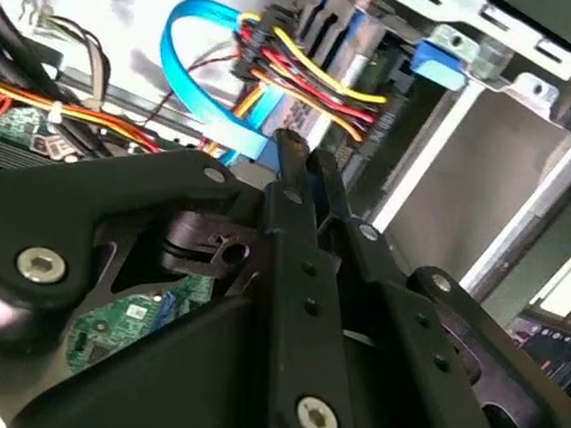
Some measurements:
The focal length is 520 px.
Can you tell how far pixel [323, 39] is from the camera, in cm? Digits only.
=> 22.5
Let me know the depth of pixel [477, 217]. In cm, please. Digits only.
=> 24.3
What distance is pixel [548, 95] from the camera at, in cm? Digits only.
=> 17.8
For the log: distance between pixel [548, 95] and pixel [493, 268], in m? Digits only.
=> 0.067
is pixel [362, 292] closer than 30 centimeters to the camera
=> Yes.
